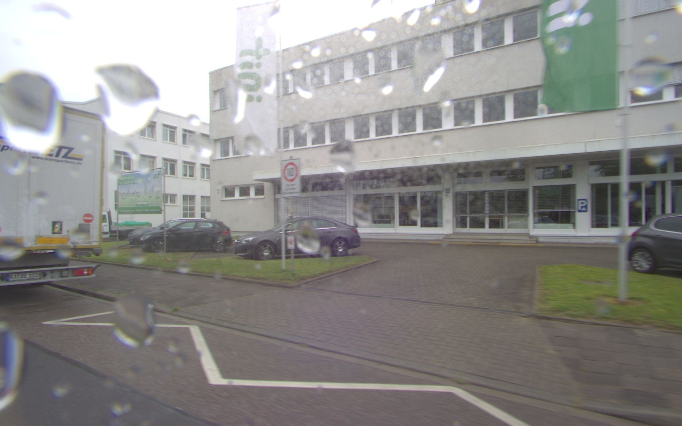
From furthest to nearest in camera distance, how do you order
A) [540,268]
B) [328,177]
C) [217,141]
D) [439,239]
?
1. [217,141]
2. [328,177]
3. [439,239]
4. [540,268]

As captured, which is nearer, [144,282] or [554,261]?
[144,282]

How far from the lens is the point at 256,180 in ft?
76.9

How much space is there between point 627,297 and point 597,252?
966 centimetres

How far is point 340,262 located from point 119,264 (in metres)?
7.30

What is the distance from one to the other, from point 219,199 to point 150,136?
17967 millimetres

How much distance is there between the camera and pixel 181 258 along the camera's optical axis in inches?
529

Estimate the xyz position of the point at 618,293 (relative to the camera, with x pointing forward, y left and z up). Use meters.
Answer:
(6.49, -4.98, -1.39)

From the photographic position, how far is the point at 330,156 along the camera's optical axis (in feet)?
74.7

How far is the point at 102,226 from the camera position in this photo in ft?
25.4

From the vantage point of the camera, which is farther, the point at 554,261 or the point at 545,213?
the point at 545,213

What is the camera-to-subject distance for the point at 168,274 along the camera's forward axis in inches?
388

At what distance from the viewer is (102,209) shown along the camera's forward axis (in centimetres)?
777

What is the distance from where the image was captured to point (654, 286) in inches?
278

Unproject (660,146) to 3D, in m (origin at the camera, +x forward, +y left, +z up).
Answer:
(13.61, -11.93, 2.38)

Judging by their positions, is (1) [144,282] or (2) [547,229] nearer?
(1) [144,282]

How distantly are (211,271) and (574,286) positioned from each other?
844cm

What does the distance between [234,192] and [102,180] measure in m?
22.0

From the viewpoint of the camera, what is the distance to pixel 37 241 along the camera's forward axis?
274 inches

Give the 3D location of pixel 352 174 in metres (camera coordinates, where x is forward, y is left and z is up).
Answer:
(20.81, -0.67, 2.12)

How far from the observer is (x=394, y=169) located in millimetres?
18753

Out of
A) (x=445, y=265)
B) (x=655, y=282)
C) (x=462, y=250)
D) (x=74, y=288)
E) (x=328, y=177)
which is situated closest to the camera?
(x=655, y=282)

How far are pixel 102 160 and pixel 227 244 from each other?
9.61 m
